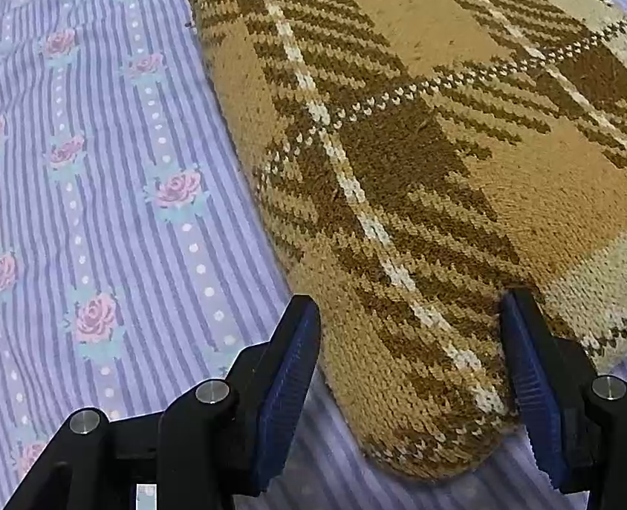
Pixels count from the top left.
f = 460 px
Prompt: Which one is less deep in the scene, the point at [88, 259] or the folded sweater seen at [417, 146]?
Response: The folded sweater seen at [417, 146]

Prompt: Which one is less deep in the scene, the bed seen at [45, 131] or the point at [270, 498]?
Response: The point at [270, 498]

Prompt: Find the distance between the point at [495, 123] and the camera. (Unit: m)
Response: 0.122 meters

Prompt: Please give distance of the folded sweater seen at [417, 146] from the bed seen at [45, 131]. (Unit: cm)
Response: 18.9 centimeters

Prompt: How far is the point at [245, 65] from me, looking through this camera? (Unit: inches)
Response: 6.0 inches

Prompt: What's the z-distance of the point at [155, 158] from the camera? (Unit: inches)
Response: 7.4 inches

